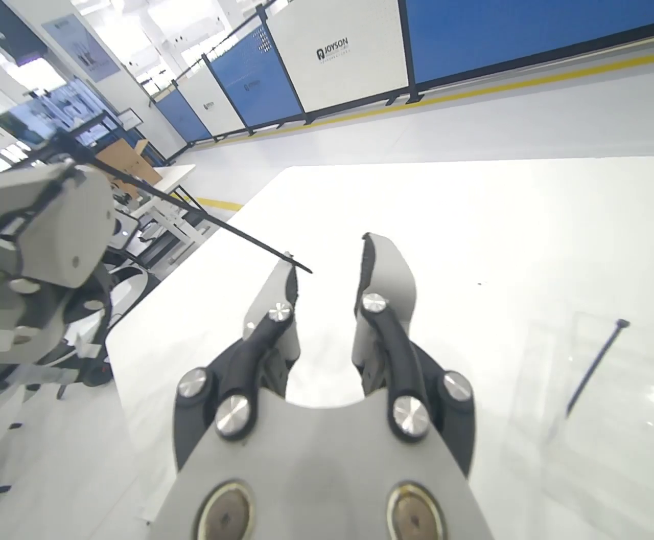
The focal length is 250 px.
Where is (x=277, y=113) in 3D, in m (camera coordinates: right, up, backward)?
(-0.706, 1.945, -3.058)

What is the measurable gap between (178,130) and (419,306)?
18.903 ft

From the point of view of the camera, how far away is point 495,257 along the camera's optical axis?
0.844 ft

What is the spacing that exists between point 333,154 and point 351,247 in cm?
194.9

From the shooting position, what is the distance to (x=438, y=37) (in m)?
1.755

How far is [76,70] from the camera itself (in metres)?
3.227

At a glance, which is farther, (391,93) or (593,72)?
(391,93)

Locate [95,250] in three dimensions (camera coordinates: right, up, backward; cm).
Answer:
(-11.4, 0.4, -11.0)

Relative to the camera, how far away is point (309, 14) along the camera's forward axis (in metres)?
2.025

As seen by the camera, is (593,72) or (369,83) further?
(369,83)

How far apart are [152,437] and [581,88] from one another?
2.372 m

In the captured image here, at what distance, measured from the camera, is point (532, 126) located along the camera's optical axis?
1350 millimetres

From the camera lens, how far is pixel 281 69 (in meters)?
2.544

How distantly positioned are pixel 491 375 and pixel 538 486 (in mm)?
69

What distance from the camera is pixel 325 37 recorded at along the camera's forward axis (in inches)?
82.93

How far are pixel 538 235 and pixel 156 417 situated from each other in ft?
1.668

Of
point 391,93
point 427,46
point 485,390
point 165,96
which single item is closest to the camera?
point 485,390

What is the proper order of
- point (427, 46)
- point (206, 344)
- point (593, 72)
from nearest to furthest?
point (206, 344) → point (593, 72) → point (427, 46)

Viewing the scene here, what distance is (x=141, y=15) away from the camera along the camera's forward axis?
11.731ft

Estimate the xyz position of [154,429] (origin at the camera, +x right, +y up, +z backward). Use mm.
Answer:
(-220, -212, -282)

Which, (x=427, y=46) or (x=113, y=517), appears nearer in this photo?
(x=113, y=517)

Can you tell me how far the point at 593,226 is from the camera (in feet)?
0.772

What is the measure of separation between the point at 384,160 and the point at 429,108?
0.701 meters
